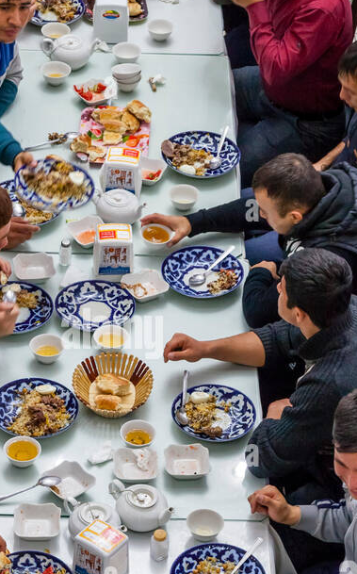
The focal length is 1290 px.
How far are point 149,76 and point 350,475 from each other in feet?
7.24

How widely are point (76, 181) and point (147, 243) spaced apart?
1.12 feet

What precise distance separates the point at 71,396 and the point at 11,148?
106 cm

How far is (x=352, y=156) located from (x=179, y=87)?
30.6 inches

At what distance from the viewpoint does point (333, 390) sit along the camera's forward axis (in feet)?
11.8

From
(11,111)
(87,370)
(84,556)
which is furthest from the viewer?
(11,111)

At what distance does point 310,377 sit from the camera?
11.9ft

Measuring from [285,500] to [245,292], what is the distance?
2.29 ft

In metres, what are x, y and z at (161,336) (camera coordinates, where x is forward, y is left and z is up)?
(3.95, 0.05, -0.15)

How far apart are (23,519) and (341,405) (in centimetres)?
88

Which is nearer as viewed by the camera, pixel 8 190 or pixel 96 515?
pixel 96 515

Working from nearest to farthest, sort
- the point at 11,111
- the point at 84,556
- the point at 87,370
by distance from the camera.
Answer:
the point at 84,556
the point at 87,370
the point at 11,111

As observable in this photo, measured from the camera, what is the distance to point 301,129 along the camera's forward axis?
16.5 ft

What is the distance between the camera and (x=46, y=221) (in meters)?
4.28

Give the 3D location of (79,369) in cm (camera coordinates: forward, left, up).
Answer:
(378, 29, -24)

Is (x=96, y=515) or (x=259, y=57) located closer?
(x=96, y=515)

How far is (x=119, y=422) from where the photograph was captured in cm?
368

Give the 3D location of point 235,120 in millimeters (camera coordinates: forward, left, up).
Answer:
(4822, -206, 611)

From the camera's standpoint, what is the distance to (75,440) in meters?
3.61

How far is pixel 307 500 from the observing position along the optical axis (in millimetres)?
3790

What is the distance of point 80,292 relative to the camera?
159 inches

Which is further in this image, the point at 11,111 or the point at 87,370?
the point at 11,111

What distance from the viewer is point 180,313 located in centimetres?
404
